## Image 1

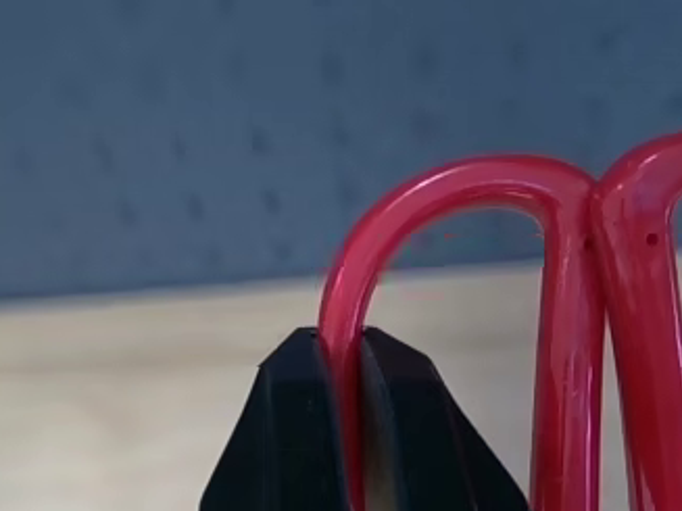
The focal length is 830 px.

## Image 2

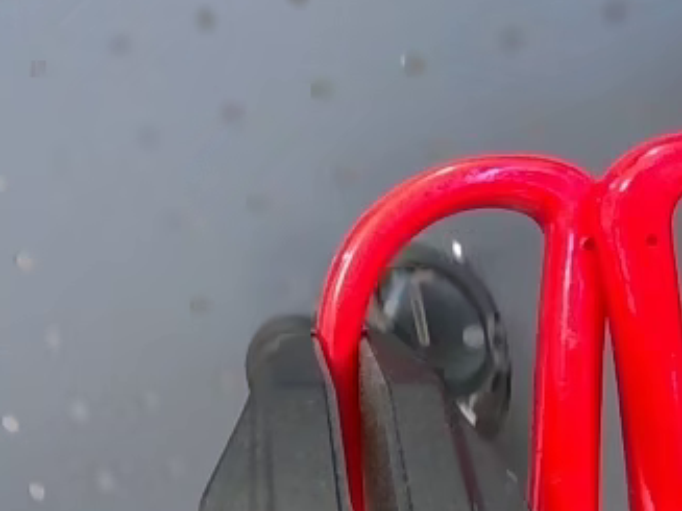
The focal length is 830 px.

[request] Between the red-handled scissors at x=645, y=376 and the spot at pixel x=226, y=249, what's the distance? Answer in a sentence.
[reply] As the crow flies, the red-handled scissors at x=645, y=376 to the spot at pixel x=226, y=249 is 5 inches.
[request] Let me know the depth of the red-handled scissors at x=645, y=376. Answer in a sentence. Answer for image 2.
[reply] The z-distance from the camera to the red-handled scissors at x=645, y=376 is 5 inches.
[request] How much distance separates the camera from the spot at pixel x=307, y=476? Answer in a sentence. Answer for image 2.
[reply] Measured from the camera, the spot at pixel x=307, y=476 is 4 inches away.
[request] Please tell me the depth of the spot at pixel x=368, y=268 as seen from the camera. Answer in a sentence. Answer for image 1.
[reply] The distance from the camera to the spot at pixel x=368, y=268 is 5 inches.
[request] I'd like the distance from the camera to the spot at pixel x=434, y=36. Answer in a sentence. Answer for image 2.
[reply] The z-distance from the camera to the spot at pixel x=434, y=36 is 8 inches.
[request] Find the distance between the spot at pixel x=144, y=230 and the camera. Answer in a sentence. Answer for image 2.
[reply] From the lens, the spot at pixel x=144, y=230 is about 9 inches away.
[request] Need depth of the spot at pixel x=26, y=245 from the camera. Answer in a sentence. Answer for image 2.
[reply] The z-distance from the camera to the spot at pixel x=26, y=245 is 9 inches.
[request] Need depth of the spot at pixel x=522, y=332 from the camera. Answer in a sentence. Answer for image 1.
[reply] The spot at pixel x=522, y=332 has a depth from the camera of 12 inches.
